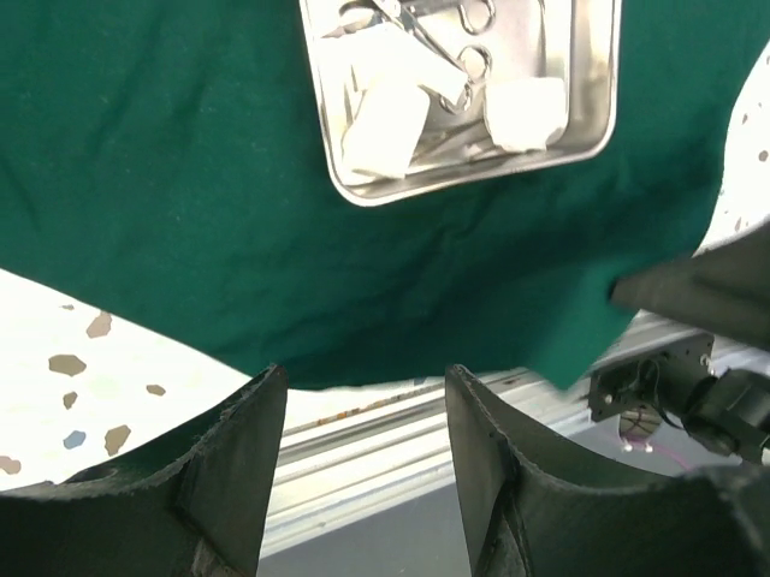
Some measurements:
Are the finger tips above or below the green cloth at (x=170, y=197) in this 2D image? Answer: The finger tips appear below the green cloth at (x=170, y=197) in the 2D image.
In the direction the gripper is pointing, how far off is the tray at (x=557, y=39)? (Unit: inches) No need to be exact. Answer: Looks like 12 inches.
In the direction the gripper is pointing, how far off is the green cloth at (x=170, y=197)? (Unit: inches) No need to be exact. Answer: Looks like 7 inches.
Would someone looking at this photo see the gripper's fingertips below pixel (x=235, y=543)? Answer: No.
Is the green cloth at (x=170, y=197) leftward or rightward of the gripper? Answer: Looks like left.
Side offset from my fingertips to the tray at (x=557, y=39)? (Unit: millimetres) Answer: It comes to 140 millimetres right.
